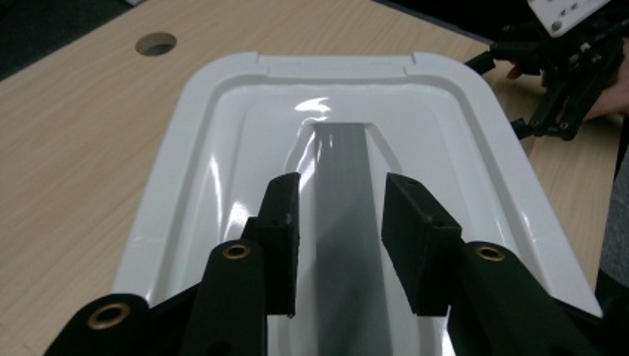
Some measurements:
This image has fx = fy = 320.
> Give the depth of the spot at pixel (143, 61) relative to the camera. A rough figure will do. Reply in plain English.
From the lens, the spot at pixel (143, 61) is about 38 centimeters away.
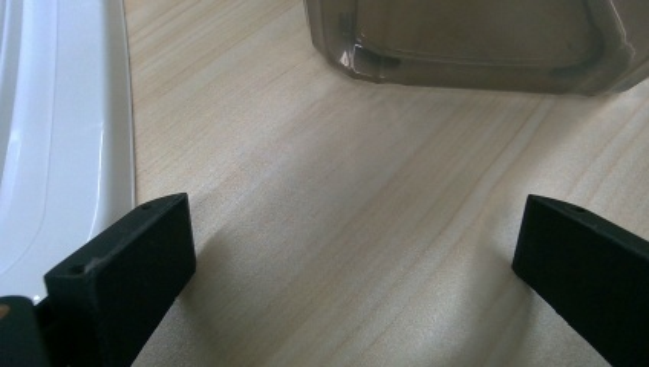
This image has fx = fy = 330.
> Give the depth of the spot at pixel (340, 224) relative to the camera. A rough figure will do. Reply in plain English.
From the lens, the spot at pixel (340, 224) is about 10 centimeters away.
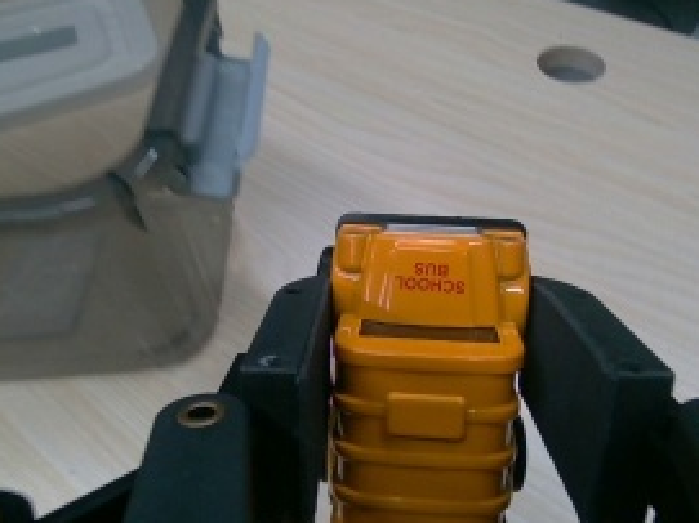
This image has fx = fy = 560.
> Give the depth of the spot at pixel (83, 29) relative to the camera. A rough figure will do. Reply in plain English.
From the lens, the spot at pixel (83, 29) is about 47 centimeters away.
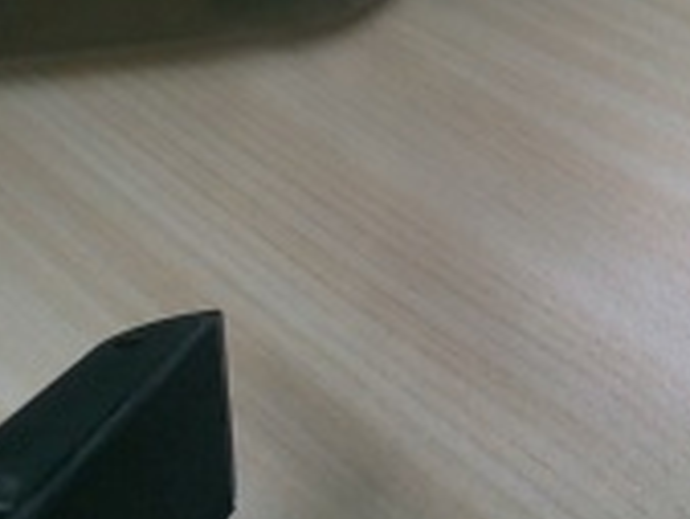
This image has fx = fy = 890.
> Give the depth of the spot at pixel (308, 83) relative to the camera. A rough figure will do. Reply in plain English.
From the lens, the spot at pixel (308, 83) is about 14 centimeters away.
